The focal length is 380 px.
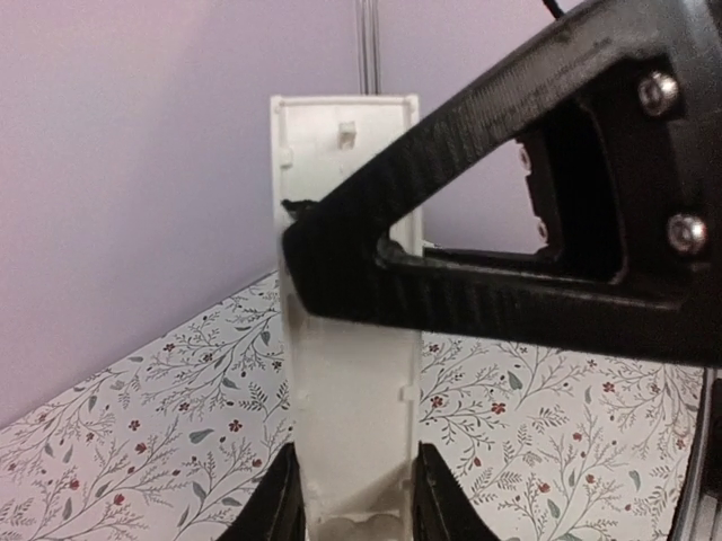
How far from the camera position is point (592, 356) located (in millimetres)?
463

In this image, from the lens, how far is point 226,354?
1.702 ft

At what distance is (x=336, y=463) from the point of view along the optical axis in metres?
0.09

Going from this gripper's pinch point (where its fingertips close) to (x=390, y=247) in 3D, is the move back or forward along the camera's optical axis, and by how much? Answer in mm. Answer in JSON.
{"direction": "back", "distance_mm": 27}

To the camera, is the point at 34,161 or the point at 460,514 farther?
the point at 34,161

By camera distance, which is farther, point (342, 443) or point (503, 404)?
point (503, 404)

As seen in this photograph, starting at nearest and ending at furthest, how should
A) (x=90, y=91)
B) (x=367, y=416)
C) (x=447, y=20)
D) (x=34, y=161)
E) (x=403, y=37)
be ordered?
(x=367, y=416) < (x=34, y=161) < (x=90, y=91) < (x=447, y=20) < (x=403, y=37)

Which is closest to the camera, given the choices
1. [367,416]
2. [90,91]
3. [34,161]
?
[367,416]

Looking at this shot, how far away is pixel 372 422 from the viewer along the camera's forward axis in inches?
3.33

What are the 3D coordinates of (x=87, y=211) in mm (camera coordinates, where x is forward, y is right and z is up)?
(426, -362, 72)

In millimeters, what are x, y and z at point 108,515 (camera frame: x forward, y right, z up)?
(301, -275, -277)

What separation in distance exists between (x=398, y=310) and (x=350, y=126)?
0.03m

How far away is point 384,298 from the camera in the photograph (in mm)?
62

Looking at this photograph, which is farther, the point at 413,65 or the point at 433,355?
the point at 413,65

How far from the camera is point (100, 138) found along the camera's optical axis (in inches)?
16.03

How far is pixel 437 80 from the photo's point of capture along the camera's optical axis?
2.075 feet

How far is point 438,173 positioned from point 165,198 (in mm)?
548

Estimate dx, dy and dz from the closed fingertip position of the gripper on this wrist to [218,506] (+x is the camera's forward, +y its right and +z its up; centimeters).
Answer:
(23.4, -14.5, -19.8)

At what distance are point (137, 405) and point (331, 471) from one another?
0.47m

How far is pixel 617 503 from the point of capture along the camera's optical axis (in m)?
0.29

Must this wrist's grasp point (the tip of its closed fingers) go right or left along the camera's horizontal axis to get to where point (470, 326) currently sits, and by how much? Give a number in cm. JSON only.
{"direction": "right", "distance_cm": 1.8}

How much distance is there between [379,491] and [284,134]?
0.09 m

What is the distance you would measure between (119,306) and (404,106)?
1.882ft

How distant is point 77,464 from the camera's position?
1.145ft

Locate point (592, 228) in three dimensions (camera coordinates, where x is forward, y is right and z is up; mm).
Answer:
(75, 53, 8)

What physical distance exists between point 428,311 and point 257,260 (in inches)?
25.56

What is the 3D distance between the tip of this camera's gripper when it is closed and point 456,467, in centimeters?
32.7
